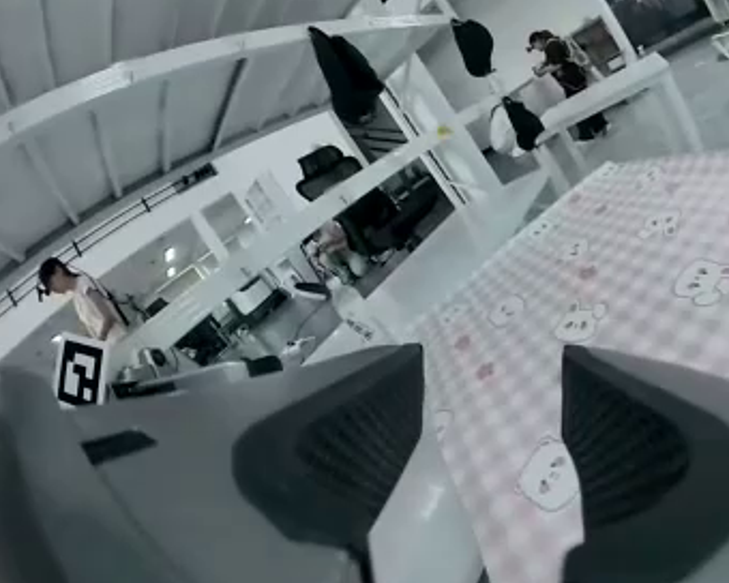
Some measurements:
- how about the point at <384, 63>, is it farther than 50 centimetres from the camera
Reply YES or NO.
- YES
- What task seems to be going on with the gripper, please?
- Unclear; the open gripper holds nothing
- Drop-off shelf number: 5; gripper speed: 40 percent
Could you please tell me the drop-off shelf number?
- The drop-off shelf number is 5.
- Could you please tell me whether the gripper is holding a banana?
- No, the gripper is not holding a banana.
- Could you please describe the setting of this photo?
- It is an indoor workspace with white frames, desks and office chairs.
